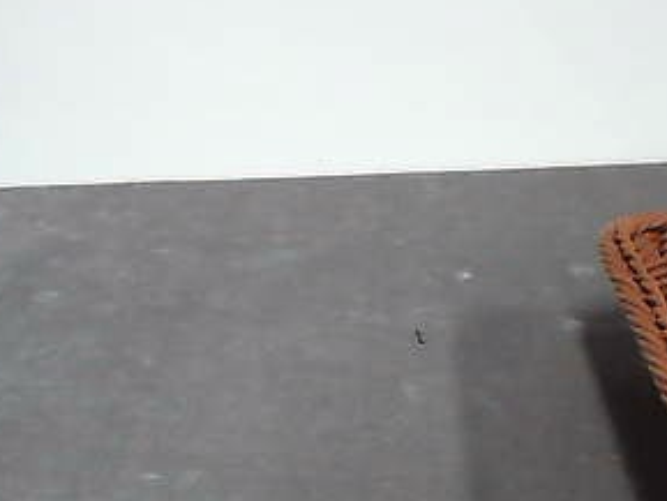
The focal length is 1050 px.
Input: the depth at the surface at (x=49, y=167)?
[A] 777 millimeters
[B] 443 millimeters
Output: [A]
Input: In this picture, how far from the camera is the surface at (x=75, y=40)?
[A] 746 millimeters
[B] 441 millimeters
[C] 261 millimeters
Output: [A]
Input: Report the depth value at the surface at (x=192, y=234).
[A] 2684 millimeters
[B] 674 millimeters
[C] 1345 millimeters
Output: [B]
Input: Guess how far the surface at (x=582, y=345) is from the lens.
[A] 238 millimeters
[B] 504 millimeters
Output: [B]
Input: distance from camera to the surface at (x=444, y=370)?
[A] 1597 millimeters
[B] 878 millimeters
[C] 483 millimeters
Output: [C]
Input: Find the distance between the surface at (x=192, y=234) and the surface at (x=75, y=40).
[A] 300 millimeters
[B] 505 millimeters
[C] 179 millimeters
[D] 847 millimeters
Output: [C]
Input: How far does the surface at (x=661, y=116) lie from the point of view of this shot?
[A] 2531 millimeters
[B] 762 millimeters
[C] 4614 millimeters
[D] 1389 millimeters
Output: [B]
